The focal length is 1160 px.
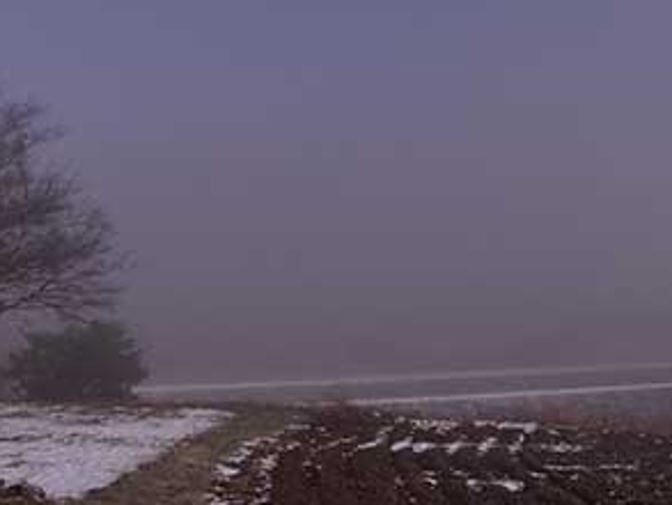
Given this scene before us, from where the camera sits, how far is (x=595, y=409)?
52228 mm

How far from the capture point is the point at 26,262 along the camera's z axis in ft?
125

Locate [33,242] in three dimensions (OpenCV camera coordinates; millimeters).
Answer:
(-9804, -356, 38079)

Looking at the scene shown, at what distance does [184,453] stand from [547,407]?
104 ft

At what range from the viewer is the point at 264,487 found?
21.3 metres

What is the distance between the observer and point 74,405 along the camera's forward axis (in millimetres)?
34269

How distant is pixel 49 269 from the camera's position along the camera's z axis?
126 feet

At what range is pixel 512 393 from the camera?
2427 inches

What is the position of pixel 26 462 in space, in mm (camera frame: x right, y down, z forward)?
(-5774, 3903, 22220)

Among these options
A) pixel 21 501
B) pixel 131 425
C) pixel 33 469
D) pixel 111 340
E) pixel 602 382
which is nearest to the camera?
pixel 21 501

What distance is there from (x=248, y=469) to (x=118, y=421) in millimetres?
7641

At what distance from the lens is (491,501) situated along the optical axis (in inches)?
805

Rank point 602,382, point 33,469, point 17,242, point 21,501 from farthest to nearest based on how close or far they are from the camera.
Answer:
point 602,382
point 17,242
point 33,469
point 21,501

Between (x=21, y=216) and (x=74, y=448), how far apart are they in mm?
15015

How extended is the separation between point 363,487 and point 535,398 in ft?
126

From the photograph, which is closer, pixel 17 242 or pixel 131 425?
pixel 131 425

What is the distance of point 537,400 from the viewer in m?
57.4

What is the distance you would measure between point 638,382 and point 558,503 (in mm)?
50695

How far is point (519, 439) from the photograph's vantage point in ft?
98.6

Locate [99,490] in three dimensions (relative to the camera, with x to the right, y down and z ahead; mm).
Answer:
(-3889, 3903, 19616)

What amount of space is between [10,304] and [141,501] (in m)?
21.6

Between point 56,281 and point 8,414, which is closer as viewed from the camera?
point 8,414

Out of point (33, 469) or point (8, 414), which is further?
point (8, 414)
